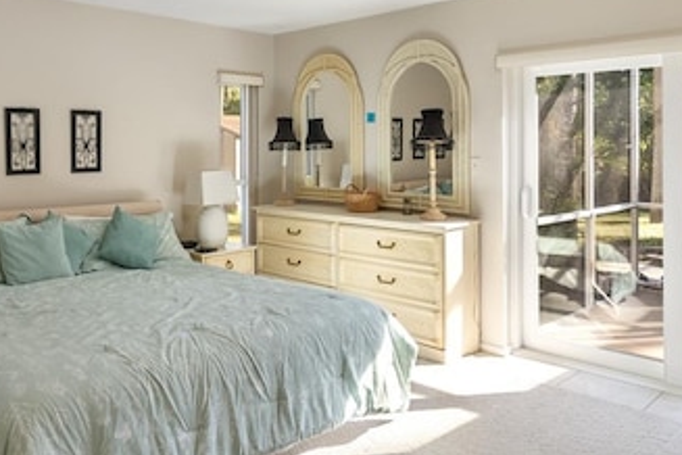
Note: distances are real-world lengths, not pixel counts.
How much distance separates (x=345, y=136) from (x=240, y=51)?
1.24 m

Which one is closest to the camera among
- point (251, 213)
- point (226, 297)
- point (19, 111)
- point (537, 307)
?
point (226, 297)

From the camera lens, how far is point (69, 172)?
4291mm

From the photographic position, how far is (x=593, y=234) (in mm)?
4485

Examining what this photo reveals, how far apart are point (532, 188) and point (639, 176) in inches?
25.3

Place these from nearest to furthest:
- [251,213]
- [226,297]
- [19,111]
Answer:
[226,297] < [19,111] < [251,213]

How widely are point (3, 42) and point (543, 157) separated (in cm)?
381

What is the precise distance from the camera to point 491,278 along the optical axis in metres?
4.67

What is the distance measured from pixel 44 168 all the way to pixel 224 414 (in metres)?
2.64

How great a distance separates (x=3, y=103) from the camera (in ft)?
12.7

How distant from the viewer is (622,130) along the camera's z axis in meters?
4.24

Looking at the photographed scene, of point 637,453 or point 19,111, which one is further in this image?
point 19,111

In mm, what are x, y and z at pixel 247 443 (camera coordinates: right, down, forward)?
(-390, 859, 2522)

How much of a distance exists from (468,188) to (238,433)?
2.81 metres

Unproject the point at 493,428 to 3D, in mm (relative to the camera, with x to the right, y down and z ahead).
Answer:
(751, 1025, 3463)

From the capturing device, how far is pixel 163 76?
15.9 ft

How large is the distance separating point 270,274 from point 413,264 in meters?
1.44

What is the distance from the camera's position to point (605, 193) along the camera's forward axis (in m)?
4.38

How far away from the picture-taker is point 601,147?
4351 millimetres

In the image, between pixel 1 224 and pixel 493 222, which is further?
pixel 493 222

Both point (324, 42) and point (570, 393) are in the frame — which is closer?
point (570, 393)

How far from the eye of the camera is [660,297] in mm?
4228

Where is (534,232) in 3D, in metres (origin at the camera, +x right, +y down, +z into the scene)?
(1.31, 0.02, 4.62)
